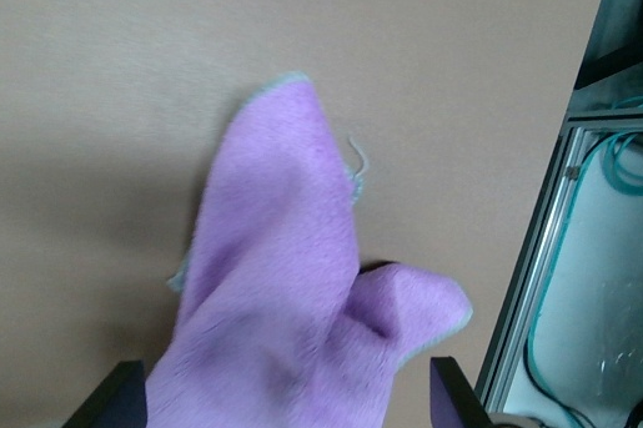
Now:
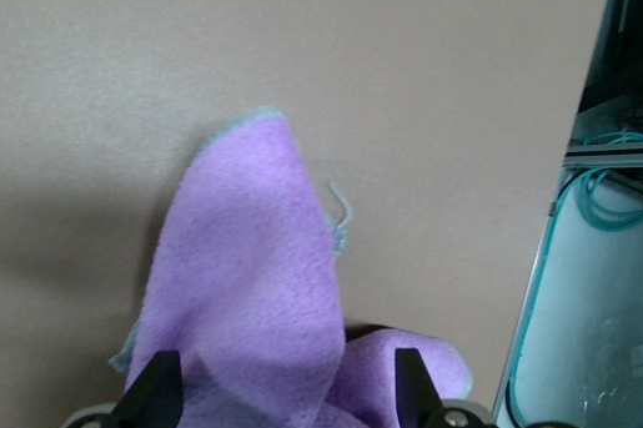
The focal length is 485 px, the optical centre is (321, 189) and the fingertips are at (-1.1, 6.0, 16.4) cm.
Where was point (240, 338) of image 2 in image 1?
[273, 258]
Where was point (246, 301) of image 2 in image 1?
[279, 228]
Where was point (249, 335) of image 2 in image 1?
[280, 255]
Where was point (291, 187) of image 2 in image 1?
[315, 138]
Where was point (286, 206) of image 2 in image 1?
[311, 153]
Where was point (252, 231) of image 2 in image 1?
[284, 174]
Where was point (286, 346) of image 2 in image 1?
[310, 264]
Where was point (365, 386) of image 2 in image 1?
[376, 305]
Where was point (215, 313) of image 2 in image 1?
[253, 241]
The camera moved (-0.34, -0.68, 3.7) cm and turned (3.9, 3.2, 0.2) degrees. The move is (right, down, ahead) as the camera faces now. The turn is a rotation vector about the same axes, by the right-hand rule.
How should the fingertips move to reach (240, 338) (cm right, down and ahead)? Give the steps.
Same point in image 1: (273, 258)
Lens distortion: small
Corrected for the turn = (273, 258) rotated by (-3.9, -3.2, -0.2) degrees = (245, 293)
Parallax in y = 293 − 338 = -45 px
Pixels from centre = 293 − 189 = 104 px
Depth = (focal length × move down − pixels from centre × move ahead) / parallax = (485 × (-0.68) − 104 × 3.7) / (-45) = (-329.8 − 384.8) / (-45) = -714.6 / (-45) = 15.9 cm
Right of the camera = (x − centre x) × depth / focal length = (240 − 321) × 15.9 / 485 = -2.7 cm
Down from the camera = (y − centre y) × depth / focal length = (338 − 189) × 15.9 / 485 = 4.9 cm
Offset = (right, down, depth) − fingertips = (-2.7, 4.9, 15.9) − (-1.1, 6.0, 16.4) = (-1.6, -1.1, -0.5) cm
Between the fingers? maybe
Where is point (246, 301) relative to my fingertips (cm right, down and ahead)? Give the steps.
Same point in image 1: (279, 228)
Lens distortion: small
Corrected for the turn = (279, 228) rotated by (-3.9, -3.2, -0.2) degrees = (251, 262)
Parallax in y = 262 − 301 = -39 px
Pixels from centre = 262 − 189 = 73 px
Depth = (focal length × move down − pixels from centre × move ahead) / parallax = (485 × (-0.68) − 73 × 3.7) / (-39) = (-329.8 − 270.1) / (-39) = -599.9 / (-39) = 15.4 cm
Right of the camera = (x − centre x) × depth / focal length = (246 − 321) × 15.4 / 485 = -2.4 cm
Down from the camera = (y − centre y) × depth / focal length = (301 − 189) × 15.4 / 485 = 3.6 cm
Offset = (right, down, depth) − fingertips = (-2.4, 3.6, 15.4) − (-1.1, 6.0, 16.4) = (-1.3, -2.4, -1.0) cm
Between the fingers? no
